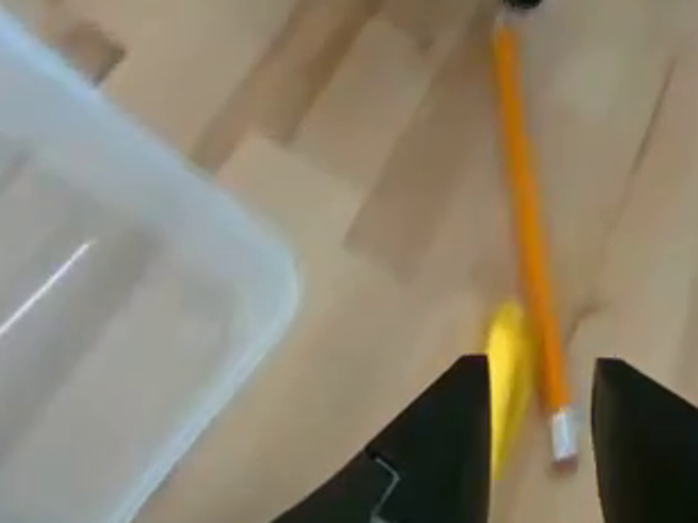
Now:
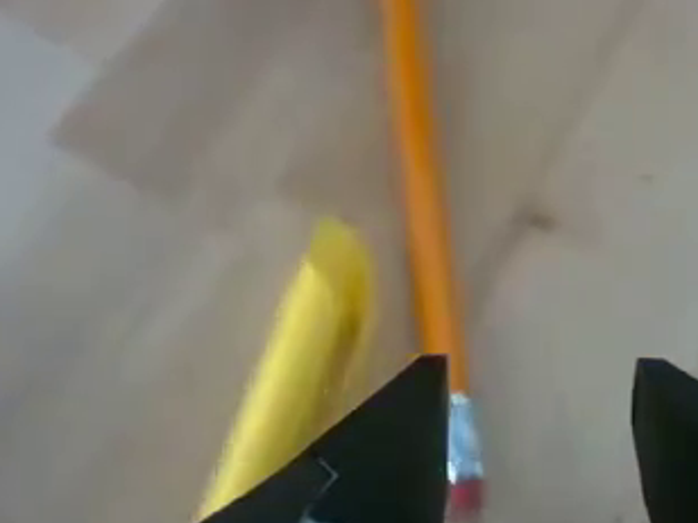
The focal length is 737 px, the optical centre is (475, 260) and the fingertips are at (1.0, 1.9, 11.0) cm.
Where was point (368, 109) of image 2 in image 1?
[507, 232]
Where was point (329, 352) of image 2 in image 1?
[514, 379]
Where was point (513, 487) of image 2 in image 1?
[586, 462]
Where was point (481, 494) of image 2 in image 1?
[576, 465]
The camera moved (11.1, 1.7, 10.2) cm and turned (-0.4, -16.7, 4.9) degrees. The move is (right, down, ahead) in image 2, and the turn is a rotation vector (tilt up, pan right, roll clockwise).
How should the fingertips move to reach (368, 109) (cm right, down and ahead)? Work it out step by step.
Same point in image 1: (507, 232)
Lens distortion: small
Corrected for the turn = (507, 232) rotated by (0.4, 16.7, -4.9) degrees = (728, 213)
Parallax in x = 728 - 368 = 360 px
Pixels from centre = 728 - 475 = 253 px
Depth = (focal length * move right - pixels from centre * move ahead) / parallax = (737 * 11.1 - 253 * 10.2) / 360 = (8180.7 - 2580.6) / 360 = 5600.1 / 360 = 15.6 cm
Right of the camera = (x - centre x) * depth / focal length = (368 - 475) * 15.6 / 737 = -2.3 cm
Down from the camera = (y - centre y) * depth / focal length = (109 - 260) * 15.6 / 737 = -3.2 cm
Offset = (right, down, depth) - fingertips = (-2.3, -3.2, 15.6) - (1.0, 1.9, 11.0) = (-3.3, -5.1, 4.6) cm
Between the fingers? no
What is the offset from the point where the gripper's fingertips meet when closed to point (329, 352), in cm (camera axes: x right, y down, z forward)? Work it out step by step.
Same point in image 1: (514, 379)
Lens distortion: small
Corrected for the turn = (514, 379) rotated by (0.4, 16.7, -4.9) degrees = (750, 367)
Parallax in x = 750 - 329 = 421 px
Pixels from centre = 750 - 475 = 275 px
Depth = (focal length * move right - pixels from centre * move ahead) / parallax = (737 * 11.1 - 275 * 10.2) / 421 = (8180.7 - 2805) / 421 = 5375.7 / 421 = 12.8 cm
Right of the camera = (x - centre x) * depth / focal length = (329 - 475) * 12.8 / 737 = -2.5 cm
Down from the camera = (y - centre y) * depth / focal length = (352 - 260) * 12.8 / 737 = 1.6 cm
Offset = (right, down, depth) - fingertips = (-2.5, 1.6, 12.8) - (1.0, 1.9, 11.0) = (-3.5, -0.3, 1.8) cm
Between the fingers? no
